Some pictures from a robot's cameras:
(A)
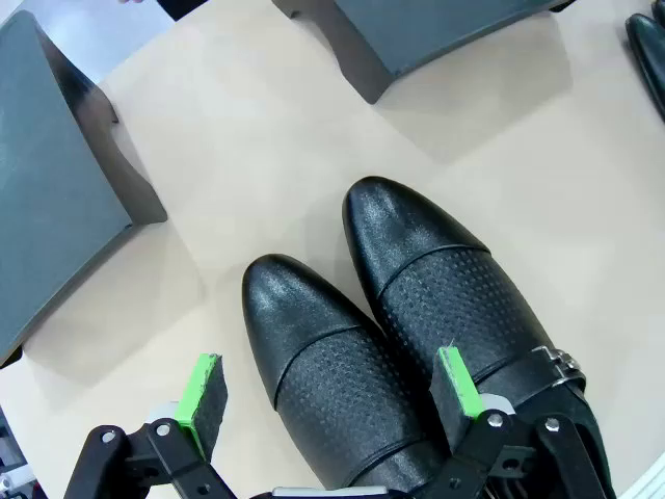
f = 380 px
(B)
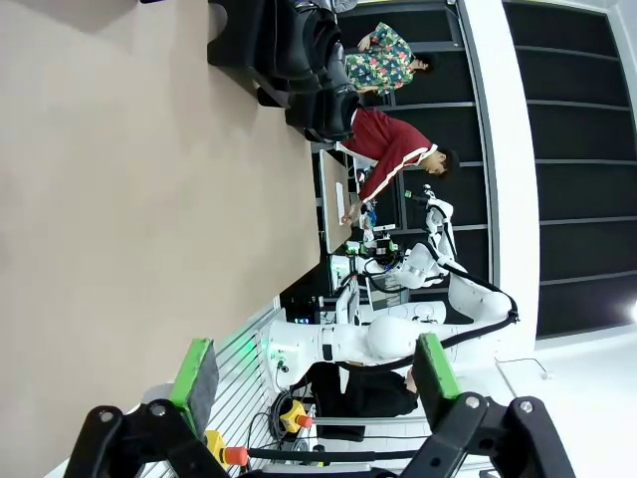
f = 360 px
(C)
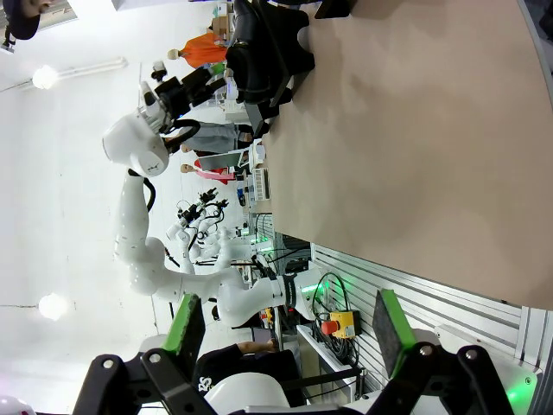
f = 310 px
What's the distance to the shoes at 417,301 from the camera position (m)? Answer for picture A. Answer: 0.201
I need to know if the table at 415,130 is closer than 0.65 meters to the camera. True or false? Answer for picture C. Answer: True
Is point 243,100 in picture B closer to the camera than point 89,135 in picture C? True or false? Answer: True
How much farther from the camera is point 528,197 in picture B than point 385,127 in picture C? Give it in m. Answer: 3.602
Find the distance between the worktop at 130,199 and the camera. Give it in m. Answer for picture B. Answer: 0.311
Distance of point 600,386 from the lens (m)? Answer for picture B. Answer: 2.905
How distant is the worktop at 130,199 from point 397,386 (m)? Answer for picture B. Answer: 2.207
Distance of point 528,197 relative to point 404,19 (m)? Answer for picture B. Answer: 3.071
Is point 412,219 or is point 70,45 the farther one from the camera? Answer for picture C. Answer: point 70,45
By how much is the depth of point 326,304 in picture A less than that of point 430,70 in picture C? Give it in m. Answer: 0.061
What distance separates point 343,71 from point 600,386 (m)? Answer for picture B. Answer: 4.210
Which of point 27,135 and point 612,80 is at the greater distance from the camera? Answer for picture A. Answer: point 612,80
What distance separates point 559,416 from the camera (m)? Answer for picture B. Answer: 2.719
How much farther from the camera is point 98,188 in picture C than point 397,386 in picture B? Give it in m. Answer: 2.133
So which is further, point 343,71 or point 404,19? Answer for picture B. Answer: point 404,19
